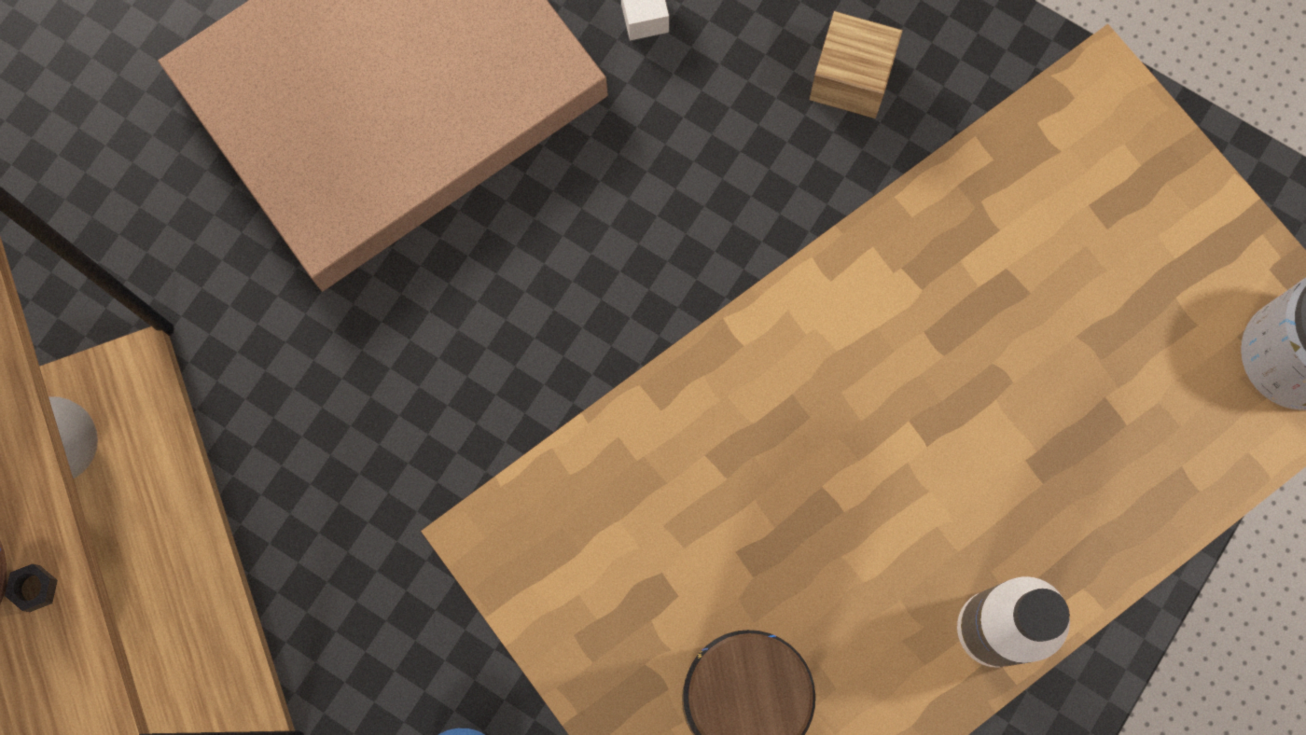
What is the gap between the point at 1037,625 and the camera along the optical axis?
0.962 metres

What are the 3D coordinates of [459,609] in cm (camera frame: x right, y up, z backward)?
(-12.9, -16.1, -111.3)

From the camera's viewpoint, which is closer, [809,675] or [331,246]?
[809,675]

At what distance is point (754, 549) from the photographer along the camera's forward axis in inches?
44.00

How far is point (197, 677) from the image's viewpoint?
1.089 meters

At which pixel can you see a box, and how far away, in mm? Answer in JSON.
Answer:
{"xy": [378, 109], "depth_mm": 1148}

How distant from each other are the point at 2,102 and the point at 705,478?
1.866ft

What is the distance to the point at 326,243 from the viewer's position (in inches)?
44.43

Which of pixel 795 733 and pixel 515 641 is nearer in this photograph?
pixel 795 733

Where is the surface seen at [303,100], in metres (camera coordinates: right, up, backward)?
(-0.241, 0.184, -1.150)

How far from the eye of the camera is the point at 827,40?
1.143 metres

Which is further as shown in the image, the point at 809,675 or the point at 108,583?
the point at 108,583

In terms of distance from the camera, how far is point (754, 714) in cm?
95.3

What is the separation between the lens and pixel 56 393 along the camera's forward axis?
1129 millimetres

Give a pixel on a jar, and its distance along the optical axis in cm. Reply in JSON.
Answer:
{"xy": [748, 687], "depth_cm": 95.6}

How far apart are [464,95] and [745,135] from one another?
0.199m

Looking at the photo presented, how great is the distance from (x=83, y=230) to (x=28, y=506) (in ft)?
1.374

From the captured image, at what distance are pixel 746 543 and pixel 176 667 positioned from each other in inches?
15.07

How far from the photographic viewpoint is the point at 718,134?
1.180 metres
